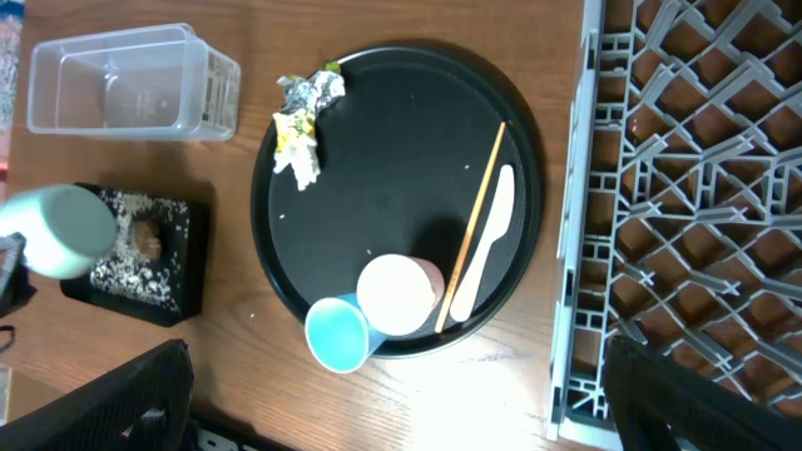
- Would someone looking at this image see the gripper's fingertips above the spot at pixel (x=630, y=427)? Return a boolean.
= true
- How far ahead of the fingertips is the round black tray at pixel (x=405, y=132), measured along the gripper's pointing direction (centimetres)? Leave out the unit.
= 40.7
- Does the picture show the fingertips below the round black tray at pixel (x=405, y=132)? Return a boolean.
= true
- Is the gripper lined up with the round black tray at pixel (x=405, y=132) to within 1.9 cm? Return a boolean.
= false
